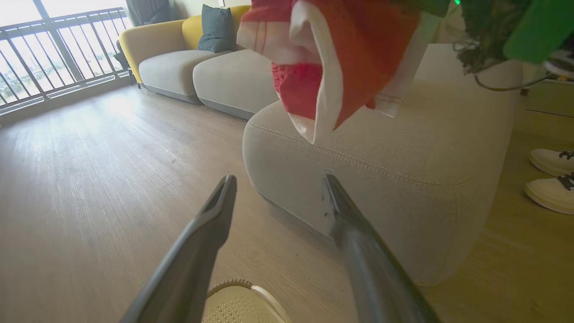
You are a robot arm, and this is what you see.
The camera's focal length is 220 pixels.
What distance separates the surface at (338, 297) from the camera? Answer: ~0.50 metres
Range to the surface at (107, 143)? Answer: ~1.41 metres
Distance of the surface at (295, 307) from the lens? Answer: ~0.49 metres
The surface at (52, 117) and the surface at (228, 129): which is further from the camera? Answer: the surface at (52, 117)
